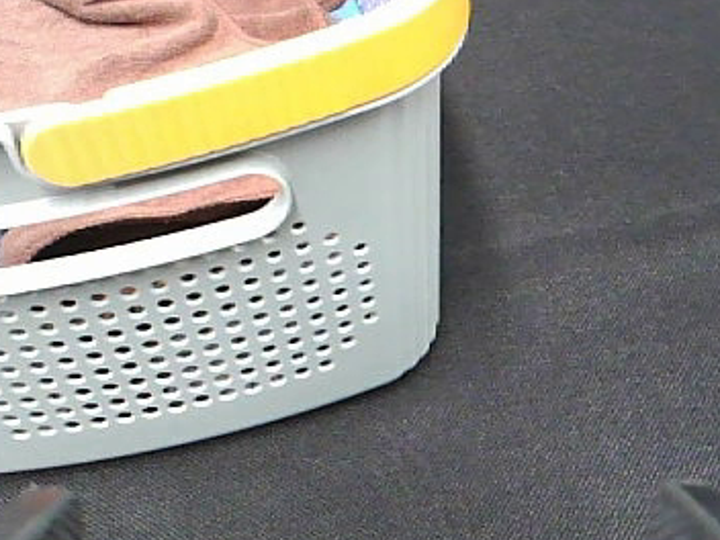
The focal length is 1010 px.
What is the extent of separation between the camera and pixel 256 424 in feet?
1.386

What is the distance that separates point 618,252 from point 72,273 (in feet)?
0.855

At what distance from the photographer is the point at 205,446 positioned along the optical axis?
42.4 centimetres

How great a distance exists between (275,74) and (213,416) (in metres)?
0.172

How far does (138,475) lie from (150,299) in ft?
0.348

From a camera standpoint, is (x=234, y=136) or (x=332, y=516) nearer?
(x=234, y=136)

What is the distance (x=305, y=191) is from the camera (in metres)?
0.328

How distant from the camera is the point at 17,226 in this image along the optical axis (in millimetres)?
323

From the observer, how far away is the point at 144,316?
352 millimetres

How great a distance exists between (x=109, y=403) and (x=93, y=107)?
0.146 meters

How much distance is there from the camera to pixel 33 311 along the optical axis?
33.9 centimetres

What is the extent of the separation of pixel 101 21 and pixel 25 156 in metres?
0.227

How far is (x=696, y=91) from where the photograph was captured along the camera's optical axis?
545 mm

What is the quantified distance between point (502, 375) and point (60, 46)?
256 mm

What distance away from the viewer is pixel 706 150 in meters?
0.514

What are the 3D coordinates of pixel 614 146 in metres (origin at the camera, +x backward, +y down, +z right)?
(-0.522, -0.064, 0.131)

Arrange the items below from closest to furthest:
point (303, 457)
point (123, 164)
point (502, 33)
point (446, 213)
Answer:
point (123, 164), point (303, 457), point (446, 213), point (502, 33)

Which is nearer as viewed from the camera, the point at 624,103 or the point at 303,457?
the point at 303,457

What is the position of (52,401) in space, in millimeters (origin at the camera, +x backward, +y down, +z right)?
(-382, 50, -116)

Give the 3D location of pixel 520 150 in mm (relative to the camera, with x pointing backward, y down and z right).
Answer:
(-527, -62, 84)

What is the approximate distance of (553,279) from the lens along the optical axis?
467 mm

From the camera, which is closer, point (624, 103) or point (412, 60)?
point (412, 60)

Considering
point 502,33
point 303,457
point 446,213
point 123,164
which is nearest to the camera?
point 123,164
